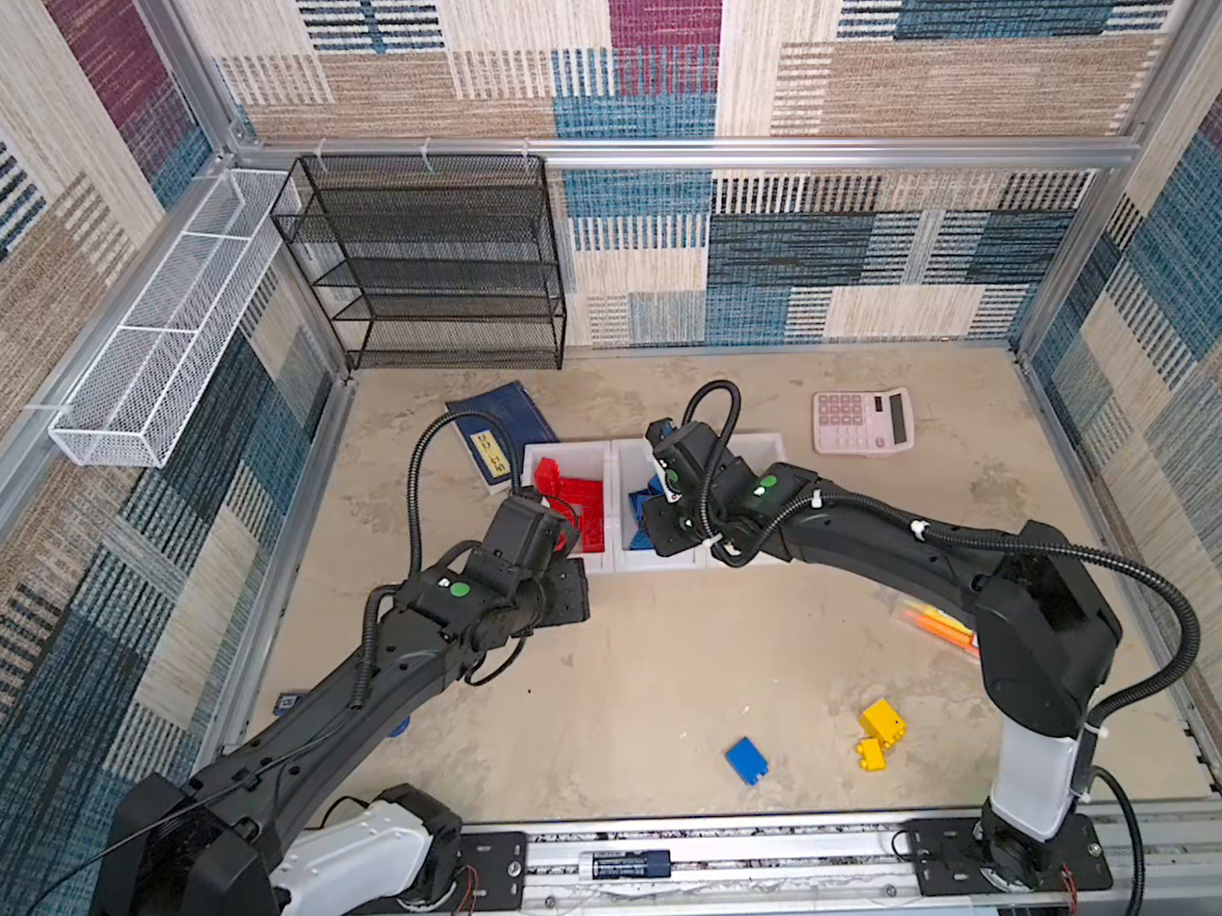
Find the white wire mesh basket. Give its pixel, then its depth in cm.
(127, 409), 71.0 cm
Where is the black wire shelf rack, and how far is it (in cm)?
(417, 260), 111.4 cm
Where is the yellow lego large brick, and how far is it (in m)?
(887, 727), 0.815 m
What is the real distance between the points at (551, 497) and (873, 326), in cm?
63.9
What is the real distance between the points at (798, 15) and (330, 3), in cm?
54.2
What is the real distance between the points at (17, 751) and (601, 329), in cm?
88.2
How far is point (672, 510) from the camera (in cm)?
79.6
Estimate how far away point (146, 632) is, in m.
0.80
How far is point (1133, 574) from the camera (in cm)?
44.3
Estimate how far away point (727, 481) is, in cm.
68.9
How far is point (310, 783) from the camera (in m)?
0.45
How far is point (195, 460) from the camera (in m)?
0.88
